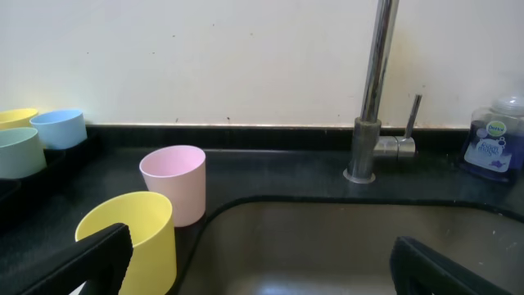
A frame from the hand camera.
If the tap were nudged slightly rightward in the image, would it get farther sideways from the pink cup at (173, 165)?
yes

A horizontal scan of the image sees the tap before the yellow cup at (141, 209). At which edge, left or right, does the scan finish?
left

